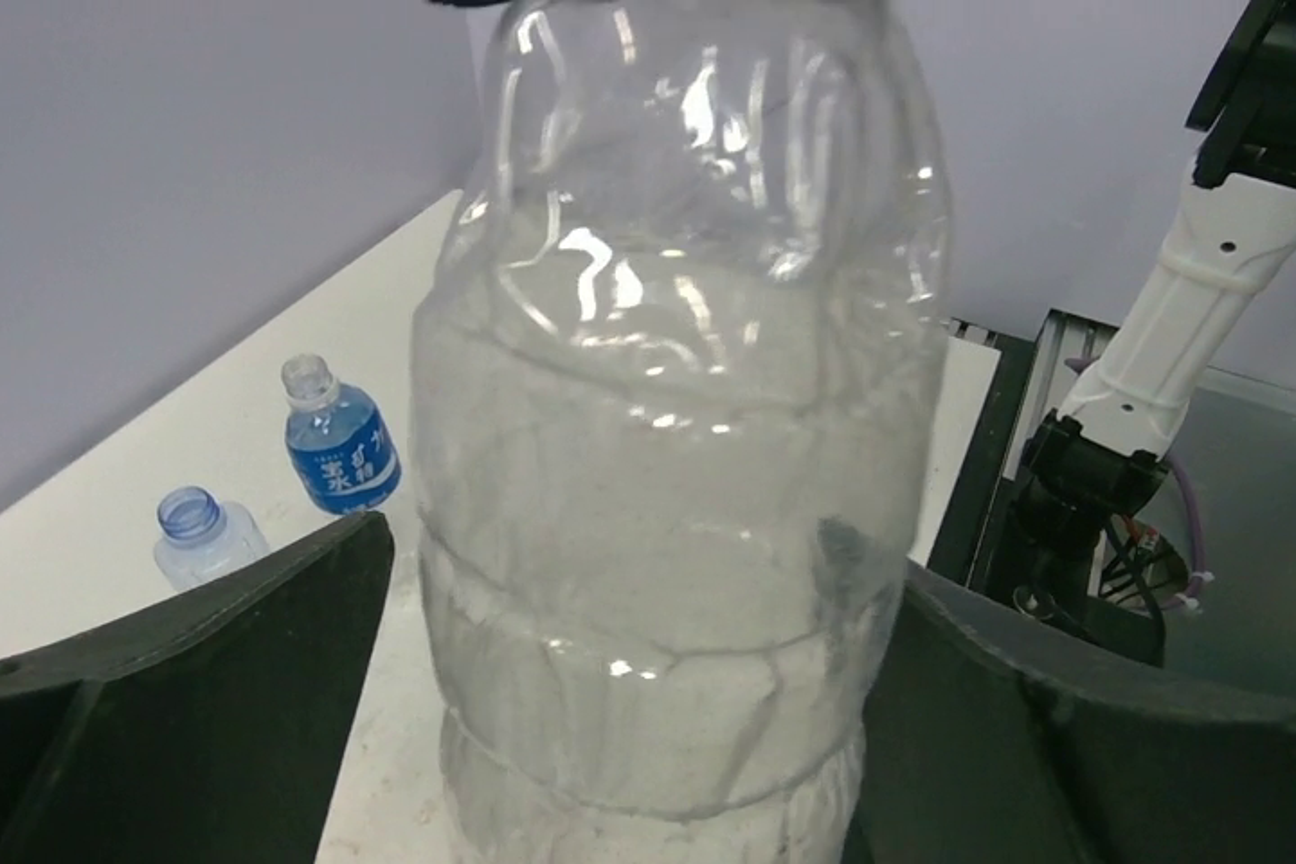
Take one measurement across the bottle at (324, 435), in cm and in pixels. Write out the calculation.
Physical size ≈ 5.9 cm
Edges: (289, 450), (379, 414)
Size in pixels = √((379 − 289)² + (450 − 414)²) = 97 px
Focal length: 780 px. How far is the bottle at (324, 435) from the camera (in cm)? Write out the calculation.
Depth = focal length × physical size / size in pixels = 780 × 5.9 / 97 = 47.4 cm
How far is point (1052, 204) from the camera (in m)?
0.745
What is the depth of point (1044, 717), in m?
0.068
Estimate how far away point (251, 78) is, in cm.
72.6
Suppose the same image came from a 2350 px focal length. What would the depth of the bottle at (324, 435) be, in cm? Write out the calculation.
Depth = focal length × physical size / size in pixels = 2350 × 5.9 / 97 = 142.9 cm
